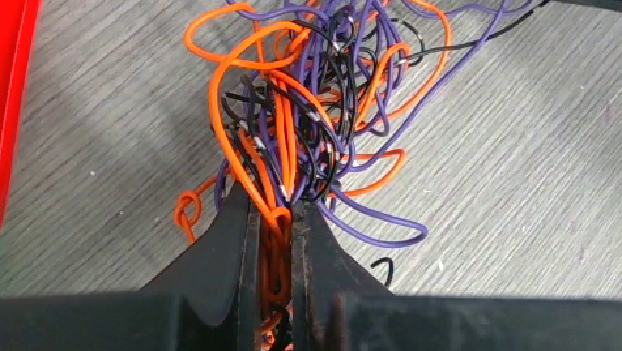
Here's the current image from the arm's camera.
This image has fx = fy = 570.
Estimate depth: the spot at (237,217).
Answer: 115 millimetres
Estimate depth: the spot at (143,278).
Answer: 188 millimetres
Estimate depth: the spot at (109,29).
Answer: 176 millimetres
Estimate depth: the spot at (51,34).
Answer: 169 millimetres
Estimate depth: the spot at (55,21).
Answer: 169 millimetres
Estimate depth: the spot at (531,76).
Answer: 262 millimetres
